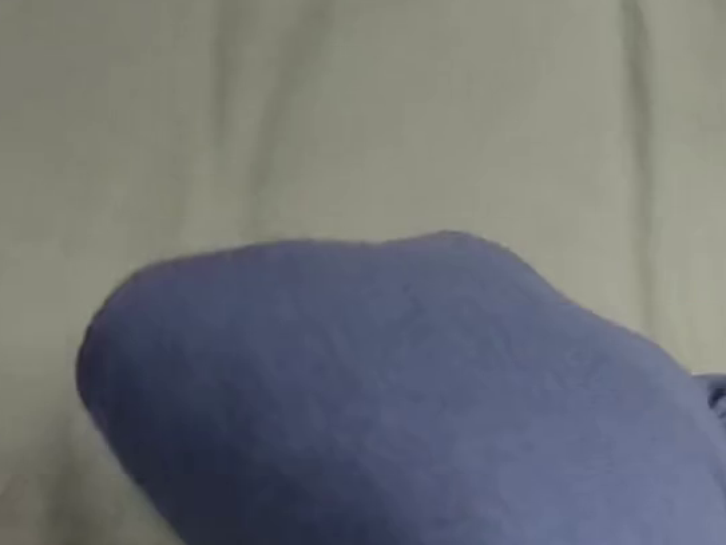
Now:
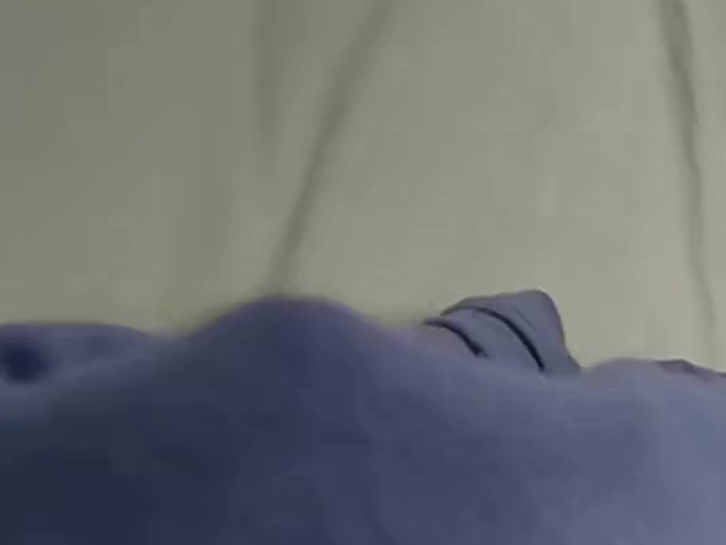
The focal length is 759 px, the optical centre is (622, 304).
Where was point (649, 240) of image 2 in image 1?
[592, 233]
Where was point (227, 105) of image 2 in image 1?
[188, 75]
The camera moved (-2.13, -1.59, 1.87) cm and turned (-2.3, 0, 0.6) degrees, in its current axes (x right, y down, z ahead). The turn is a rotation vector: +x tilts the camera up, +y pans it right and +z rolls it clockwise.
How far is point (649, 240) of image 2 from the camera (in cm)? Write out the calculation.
Match in image 1: (592, 233)
Lens distortion: small
Without the rotation = (592, 233) rotated by (2.3, 0, -0.6) degrees = (591, 202)
Disparity in x = 591 - 649 = -58 px
Pixels from centre = 591 - 622 = -31 px
Depth = (focal length · move right - pixels from centre · move ahead) / disparity = (759 · (-2.13) - (-31) · 1.87) / (-58) = (-1616.67 - (-57.97)) / (-58) = -1558.7 / (-58) = 26.9 cm
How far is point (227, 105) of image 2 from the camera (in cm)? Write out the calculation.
Match in image 1: (188, 75)
Lens distortion: too large to triangulate
Depth by eye ≈ 9.4 cm
